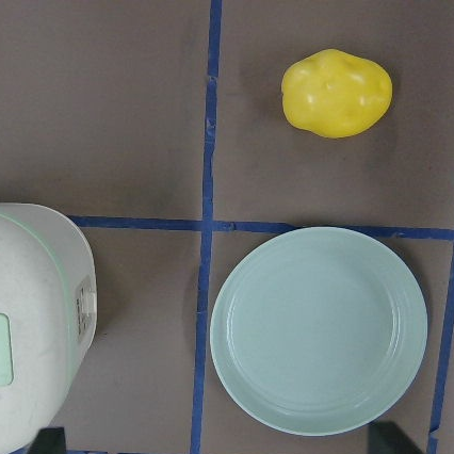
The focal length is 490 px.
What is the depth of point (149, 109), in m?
0.455
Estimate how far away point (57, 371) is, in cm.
31.2
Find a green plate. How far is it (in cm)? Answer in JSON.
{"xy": [320, 322], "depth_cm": 47.6}
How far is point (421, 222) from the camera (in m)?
0.467
